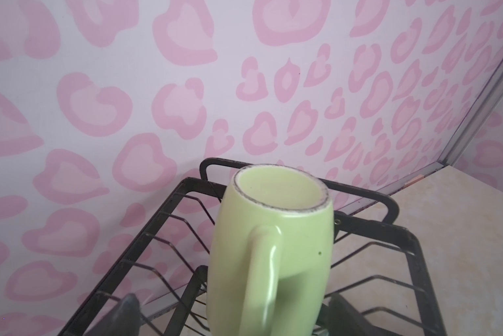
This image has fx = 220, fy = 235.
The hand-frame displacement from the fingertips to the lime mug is 1.8 cm right, 1.3 cm up and 1.5 cm forward.
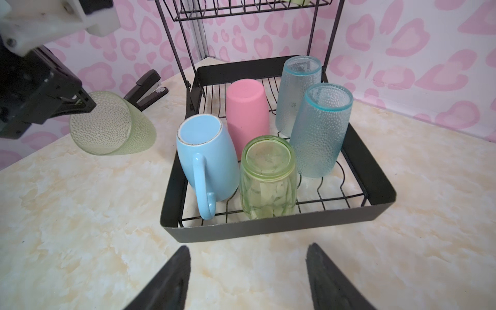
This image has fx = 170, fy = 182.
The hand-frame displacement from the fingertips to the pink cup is 0.4 cm right, 2.5 cm up and 19.6 cm forward.
